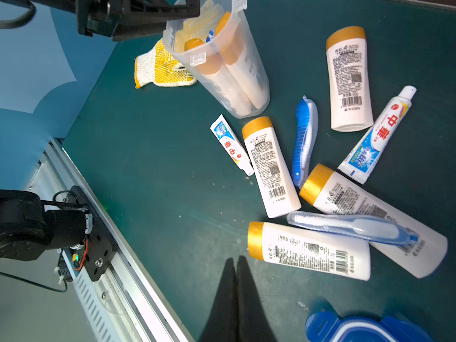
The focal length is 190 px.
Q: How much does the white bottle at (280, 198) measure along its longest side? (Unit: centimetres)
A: It's about 11.9cm long.
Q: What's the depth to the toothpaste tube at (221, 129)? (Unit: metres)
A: Approximately 0.298m.
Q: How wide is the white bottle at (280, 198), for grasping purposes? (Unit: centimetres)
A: Something like 3.9cm.
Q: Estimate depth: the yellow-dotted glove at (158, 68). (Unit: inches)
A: Estimated at 15.7in.
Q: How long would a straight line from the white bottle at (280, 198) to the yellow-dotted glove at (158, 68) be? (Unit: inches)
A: It comes to 13.8in.
